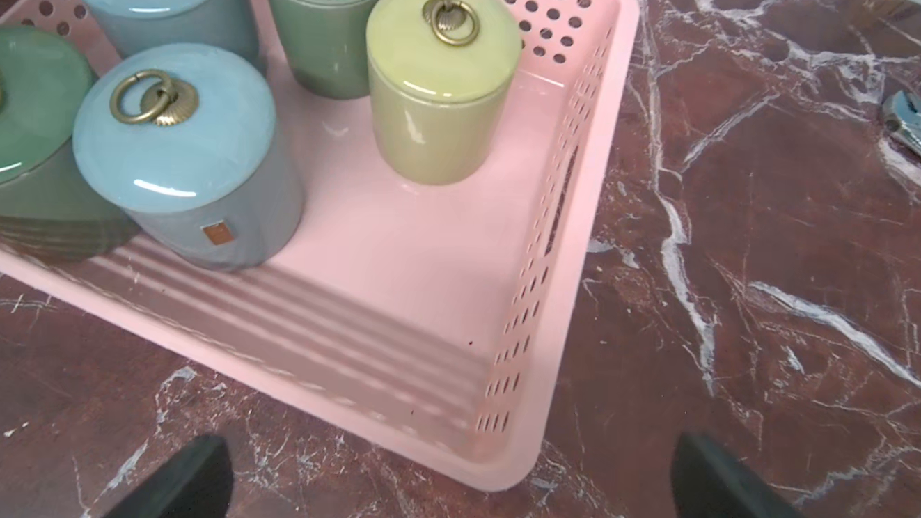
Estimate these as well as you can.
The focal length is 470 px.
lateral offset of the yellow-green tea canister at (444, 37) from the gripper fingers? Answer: 4 millimeters left
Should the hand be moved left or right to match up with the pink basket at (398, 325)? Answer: Left
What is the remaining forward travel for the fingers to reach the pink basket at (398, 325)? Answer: ~139 millimeters
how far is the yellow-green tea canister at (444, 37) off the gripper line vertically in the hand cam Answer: 49 millimeters up
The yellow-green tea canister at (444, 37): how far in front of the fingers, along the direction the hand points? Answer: ~167 millimeters
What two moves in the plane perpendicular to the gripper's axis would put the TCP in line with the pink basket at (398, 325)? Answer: 30 millimeters left and 91 millimeters down
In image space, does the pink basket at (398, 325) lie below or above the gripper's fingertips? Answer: Above
